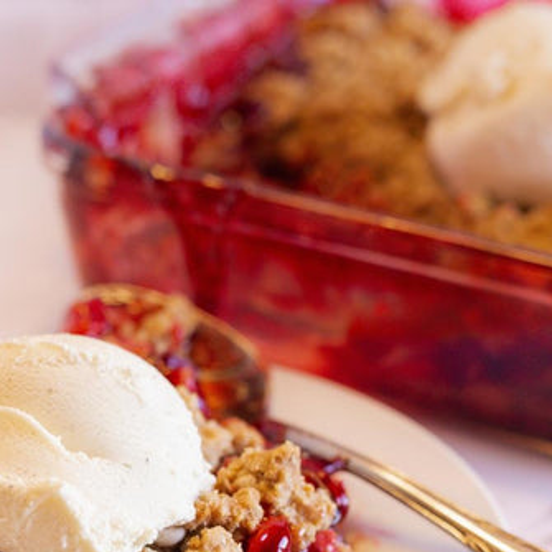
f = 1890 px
Between the vanilla ice cream scoop located at (x=48, y=460) and the point at (x=526, y=427), which is nearer the lens? Return JSON.
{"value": "vanilla ice cream scoop located at (x=48, y=460)"}
Give the depth of the dessert portion located at (x=98, y=501) relative to the camera. Use inches. Return JSON.
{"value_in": 14.8}
Is the distance from the camera to the point at (x=491, y=430) greater than the distance to the point at (x=93, y=364)? Return JSON.
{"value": true}
How far is the streusel crumb located at (x=280, y=490) from where the picture was taken? Use inches. Return JSON.
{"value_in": 15.6}
